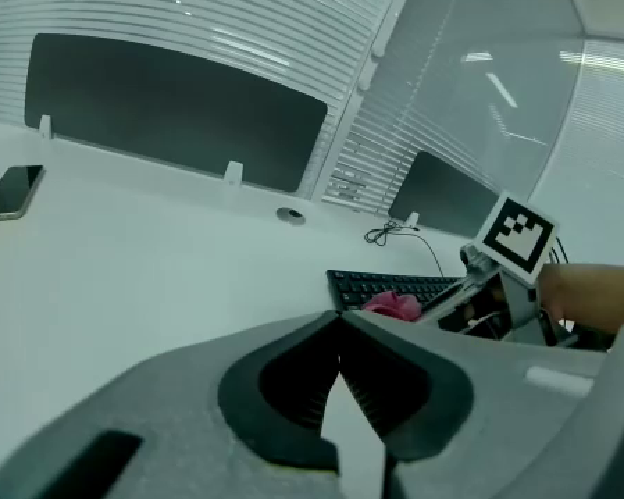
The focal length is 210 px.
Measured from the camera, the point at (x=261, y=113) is 38.6 cm away.
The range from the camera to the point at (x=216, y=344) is 7.9 cm.
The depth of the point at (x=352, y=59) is 37.7 cm.
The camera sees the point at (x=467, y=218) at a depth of 75.2 cm.
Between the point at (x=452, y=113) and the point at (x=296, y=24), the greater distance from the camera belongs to the point at (x=452, y=113).
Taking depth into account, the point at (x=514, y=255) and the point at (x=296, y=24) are 58.4 cm apart.
